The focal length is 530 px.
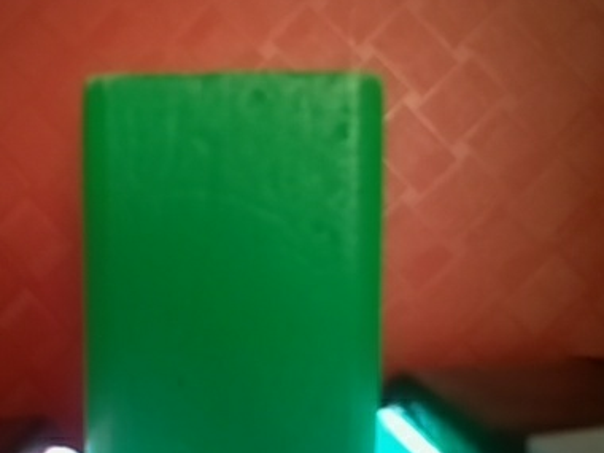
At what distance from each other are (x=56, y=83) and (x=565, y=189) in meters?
0.072

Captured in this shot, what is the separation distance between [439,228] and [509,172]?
12 mm

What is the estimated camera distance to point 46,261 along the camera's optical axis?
2.69 inches

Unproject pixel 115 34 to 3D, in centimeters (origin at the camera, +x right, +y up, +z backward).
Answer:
(-2.5, 2.6, -7.0)

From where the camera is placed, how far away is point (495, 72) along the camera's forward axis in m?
0.076

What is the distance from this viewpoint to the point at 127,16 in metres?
0.070

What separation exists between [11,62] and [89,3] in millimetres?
13

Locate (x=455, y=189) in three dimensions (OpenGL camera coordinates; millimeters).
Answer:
(21, 5, -75)

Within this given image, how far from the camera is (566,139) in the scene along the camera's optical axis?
0.077 meters

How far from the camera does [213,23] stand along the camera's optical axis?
0.234 ft

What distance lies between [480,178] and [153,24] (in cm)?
4.9

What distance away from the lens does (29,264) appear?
0.068 metres

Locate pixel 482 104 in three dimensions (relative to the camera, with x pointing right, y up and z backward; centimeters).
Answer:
(2.5, 1.7, -7.6)

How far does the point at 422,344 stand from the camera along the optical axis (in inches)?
2.92

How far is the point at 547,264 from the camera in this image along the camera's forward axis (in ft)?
0.251

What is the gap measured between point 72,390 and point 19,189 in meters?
0.029

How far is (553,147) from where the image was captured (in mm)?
77

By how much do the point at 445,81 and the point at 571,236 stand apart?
2.8cm
